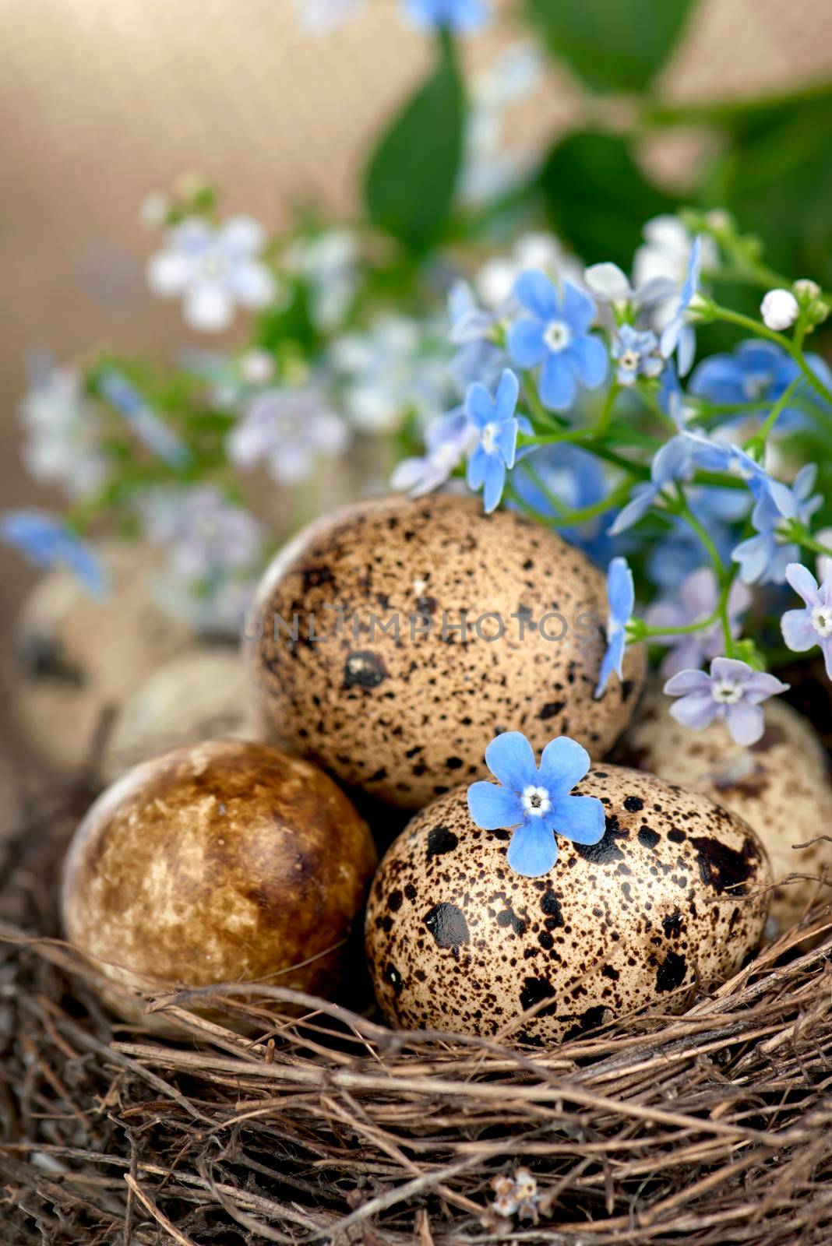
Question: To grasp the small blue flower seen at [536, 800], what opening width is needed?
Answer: 10 mm.

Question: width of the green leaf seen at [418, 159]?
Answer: 11 mm.

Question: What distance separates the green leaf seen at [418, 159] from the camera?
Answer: 221 mm.

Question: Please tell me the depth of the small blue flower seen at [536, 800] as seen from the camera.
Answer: 129 mm.

